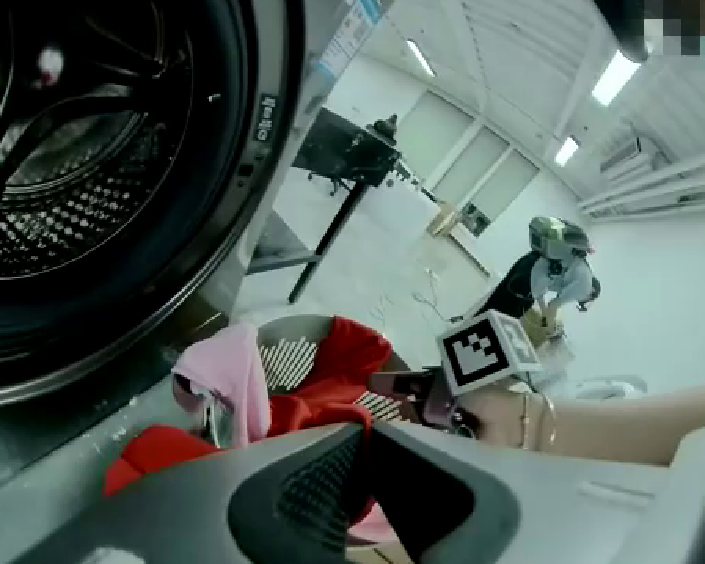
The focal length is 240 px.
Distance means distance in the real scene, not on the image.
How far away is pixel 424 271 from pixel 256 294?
1.99 meters

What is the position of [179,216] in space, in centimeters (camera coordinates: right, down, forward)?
(-20.7, -8.3, 25.1)

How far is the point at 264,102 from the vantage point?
0.22 meters

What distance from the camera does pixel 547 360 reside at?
58.36 inches

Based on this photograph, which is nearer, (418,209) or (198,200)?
(198,200)

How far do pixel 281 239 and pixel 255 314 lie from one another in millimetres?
364

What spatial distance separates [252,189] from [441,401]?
1.126ft

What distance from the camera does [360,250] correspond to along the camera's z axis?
6.883 feet

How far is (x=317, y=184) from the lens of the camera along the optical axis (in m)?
2.73

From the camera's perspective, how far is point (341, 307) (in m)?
1.40

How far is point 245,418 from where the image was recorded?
0.25 meters

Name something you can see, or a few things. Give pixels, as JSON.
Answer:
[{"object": "drum", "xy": [27, 113]}]

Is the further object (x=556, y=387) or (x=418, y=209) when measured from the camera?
(x=418, y=209)

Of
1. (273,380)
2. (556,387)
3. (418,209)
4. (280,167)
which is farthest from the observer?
(418,209)

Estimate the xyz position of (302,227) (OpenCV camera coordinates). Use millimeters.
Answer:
(-394, -434, 1845)

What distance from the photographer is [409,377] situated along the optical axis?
255 millimetres

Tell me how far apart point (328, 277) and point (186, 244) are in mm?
1275

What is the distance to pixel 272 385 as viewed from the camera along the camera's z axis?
0.48 m
